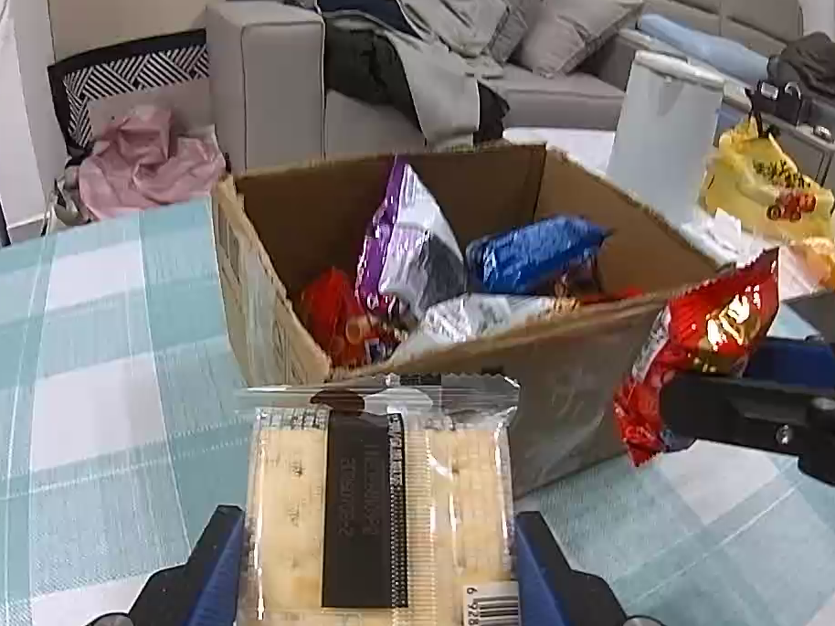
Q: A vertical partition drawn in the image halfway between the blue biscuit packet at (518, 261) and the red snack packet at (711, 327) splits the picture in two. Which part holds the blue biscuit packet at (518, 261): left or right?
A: Left.
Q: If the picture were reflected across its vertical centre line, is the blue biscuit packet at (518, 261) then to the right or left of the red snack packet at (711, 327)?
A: Right.
